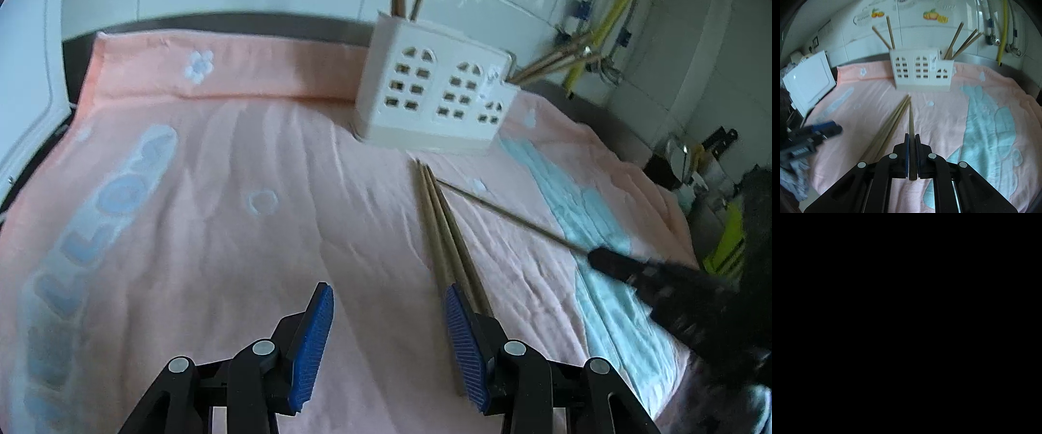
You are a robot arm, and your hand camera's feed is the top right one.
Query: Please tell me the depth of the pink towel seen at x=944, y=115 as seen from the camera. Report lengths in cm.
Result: Somewhere near 23.9 cm.
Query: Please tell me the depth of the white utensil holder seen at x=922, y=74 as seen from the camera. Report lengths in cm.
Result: Somewhere near 28.7 cm.
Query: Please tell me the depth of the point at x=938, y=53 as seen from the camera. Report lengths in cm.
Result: Somewhere near 23.5 cm.
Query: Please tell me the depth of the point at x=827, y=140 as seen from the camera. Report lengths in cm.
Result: Somewhere near 20.1 cm.
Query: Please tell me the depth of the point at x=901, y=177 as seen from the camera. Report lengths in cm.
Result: Somewhere near 6.3 cm.
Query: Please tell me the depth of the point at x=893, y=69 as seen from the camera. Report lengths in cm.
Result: Somewhere near 29.8 cm.
